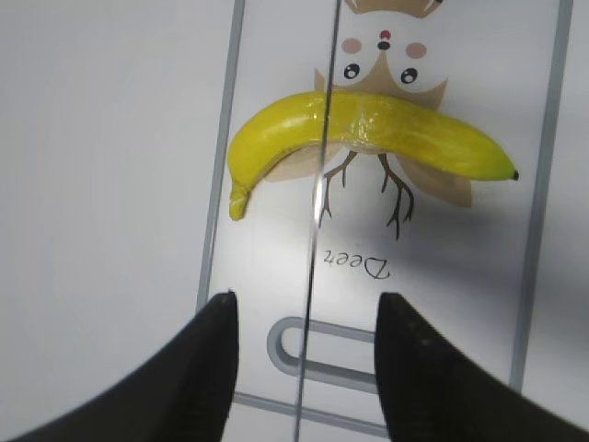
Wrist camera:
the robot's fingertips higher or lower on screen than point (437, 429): Higher.
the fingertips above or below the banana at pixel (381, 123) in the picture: Below.
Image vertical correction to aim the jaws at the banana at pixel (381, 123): Up.
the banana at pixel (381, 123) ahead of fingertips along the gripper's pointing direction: 16.9 centimetres.
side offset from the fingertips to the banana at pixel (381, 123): 4.8 centimetres right.
